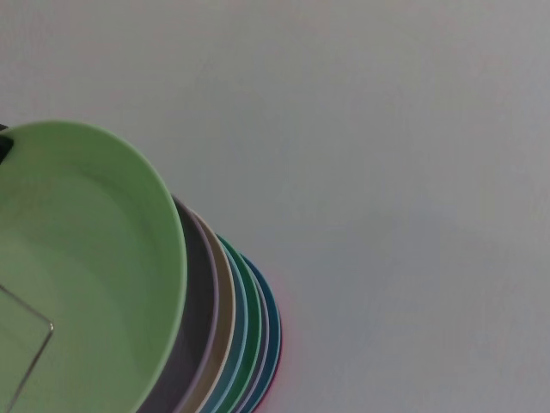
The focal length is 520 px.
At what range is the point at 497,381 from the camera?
46.0 cm

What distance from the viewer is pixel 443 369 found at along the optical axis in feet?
1.551

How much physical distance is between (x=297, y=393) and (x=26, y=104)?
1.607 feet

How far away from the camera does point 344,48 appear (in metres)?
0.592

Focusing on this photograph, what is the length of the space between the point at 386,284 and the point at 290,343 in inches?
4.38

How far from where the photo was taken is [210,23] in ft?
2.108

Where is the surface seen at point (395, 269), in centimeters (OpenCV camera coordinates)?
(11.5, 6.2, 52.0)

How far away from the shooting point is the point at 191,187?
0.594 m

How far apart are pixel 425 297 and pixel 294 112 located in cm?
24.6

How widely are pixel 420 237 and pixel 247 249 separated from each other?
179 mm

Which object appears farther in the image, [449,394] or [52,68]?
[52,68]

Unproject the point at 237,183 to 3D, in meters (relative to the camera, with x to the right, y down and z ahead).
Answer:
(-0.049, -0.027, 0.583)

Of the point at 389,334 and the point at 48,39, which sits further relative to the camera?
the point at 48,39

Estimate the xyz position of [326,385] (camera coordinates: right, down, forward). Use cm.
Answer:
(4.2, 16.6, 48.7)

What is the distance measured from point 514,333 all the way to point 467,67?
0.273 meters

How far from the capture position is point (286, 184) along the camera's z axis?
569 millimetres

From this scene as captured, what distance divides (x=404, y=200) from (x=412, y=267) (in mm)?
69

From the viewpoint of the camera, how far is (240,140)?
1.959 ft

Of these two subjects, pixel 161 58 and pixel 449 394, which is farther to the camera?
pixel 161 58

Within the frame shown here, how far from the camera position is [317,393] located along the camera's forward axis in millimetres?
487

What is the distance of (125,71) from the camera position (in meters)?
0.653
